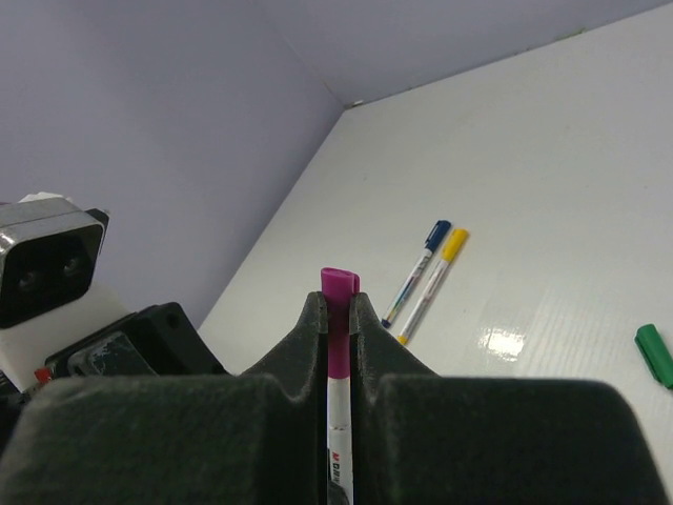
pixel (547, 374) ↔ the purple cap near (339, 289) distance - 23.9 cm
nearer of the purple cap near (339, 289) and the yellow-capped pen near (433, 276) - the purple cap
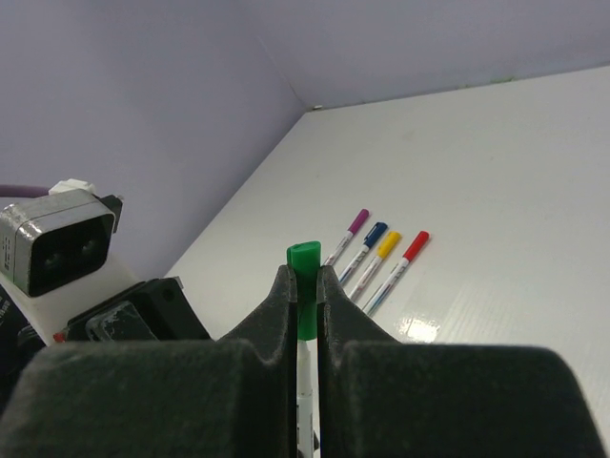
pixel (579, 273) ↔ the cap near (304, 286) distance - 31.5 cm
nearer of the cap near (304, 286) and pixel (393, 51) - the cap near (304, 286)
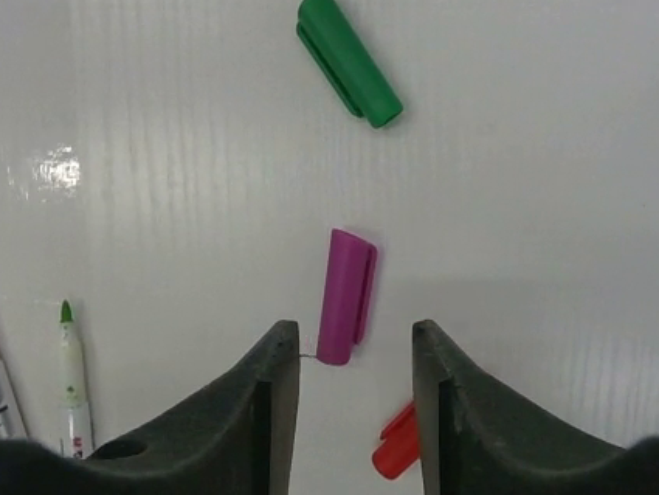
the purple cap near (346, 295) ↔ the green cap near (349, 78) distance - 6.3 cm
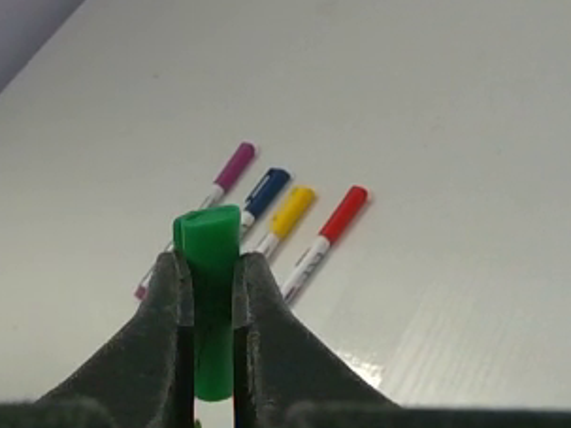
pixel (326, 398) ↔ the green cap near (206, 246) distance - 6.4 cm
